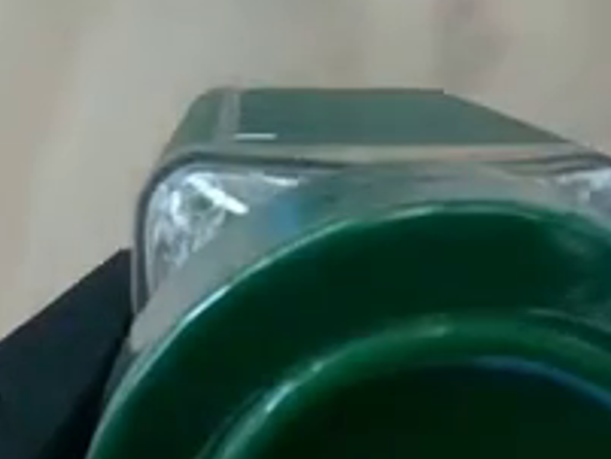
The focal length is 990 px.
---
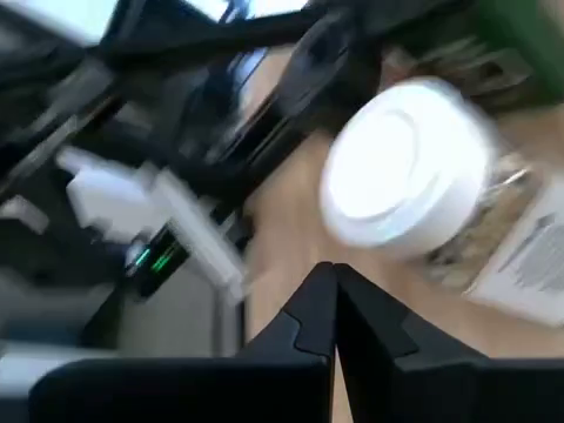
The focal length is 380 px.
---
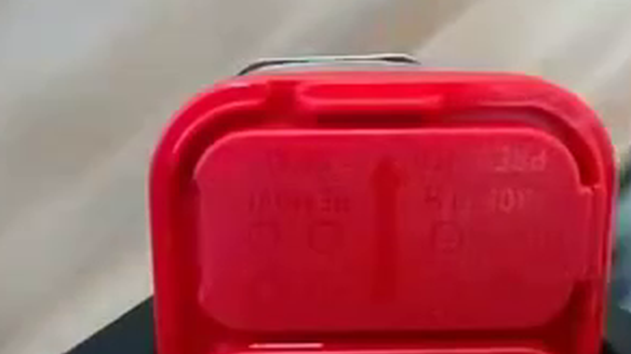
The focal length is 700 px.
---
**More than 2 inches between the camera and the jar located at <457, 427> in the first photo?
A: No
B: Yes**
B

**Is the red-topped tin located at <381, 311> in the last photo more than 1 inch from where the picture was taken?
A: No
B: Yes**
B

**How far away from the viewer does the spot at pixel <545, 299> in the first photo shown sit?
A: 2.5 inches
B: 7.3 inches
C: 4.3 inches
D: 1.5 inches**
A

